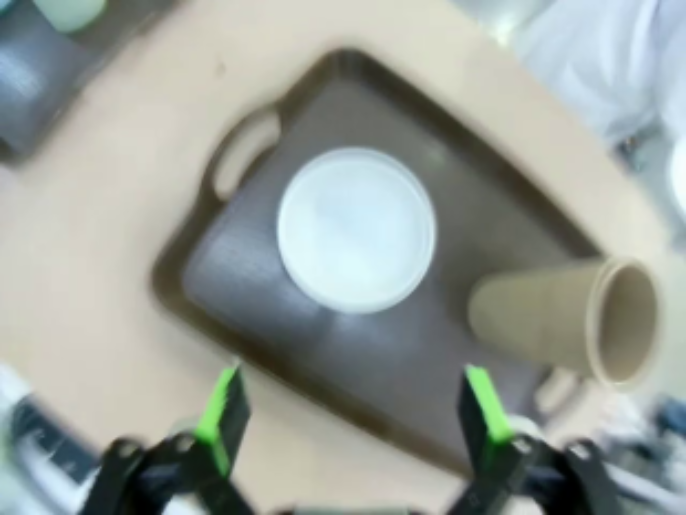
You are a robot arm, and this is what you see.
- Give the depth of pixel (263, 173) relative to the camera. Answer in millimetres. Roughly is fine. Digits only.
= 312
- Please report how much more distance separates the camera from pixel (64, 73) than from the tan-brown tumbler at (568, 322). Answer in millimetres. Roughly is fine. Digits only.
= 64
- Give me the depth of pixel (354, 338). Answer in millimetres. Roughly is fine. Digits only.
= 324
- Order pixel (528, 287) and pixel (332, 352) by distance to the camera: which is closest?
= pixel (528, 287)
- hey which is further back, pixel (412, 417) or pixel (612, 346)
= pixel (412, 417)
